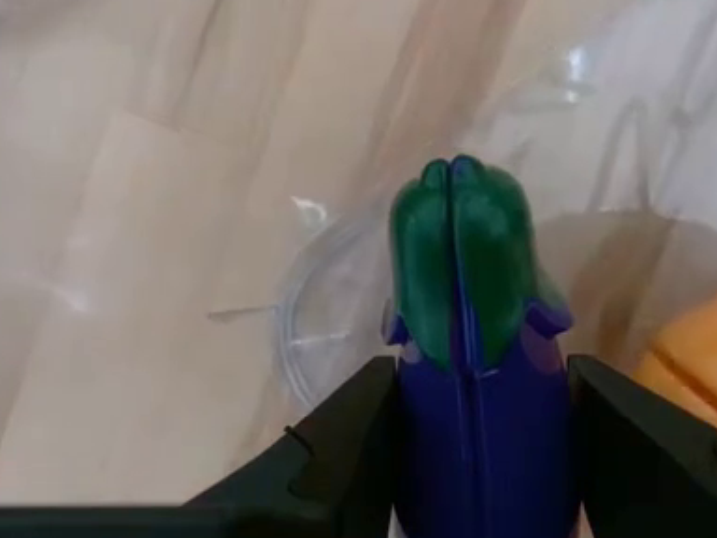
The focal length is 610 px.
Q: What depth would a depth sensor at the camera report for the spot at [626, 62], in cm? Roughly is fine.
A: around 12 cm
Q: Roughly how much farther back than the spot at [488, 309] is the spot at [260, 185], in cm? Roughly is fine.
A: around 7 cm
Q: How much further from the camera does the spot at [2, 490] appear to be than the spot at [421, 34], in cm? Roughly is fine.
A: around 4 cm
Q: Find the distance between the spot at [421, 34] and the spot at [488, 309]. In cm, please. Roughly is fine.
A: around 8 cm
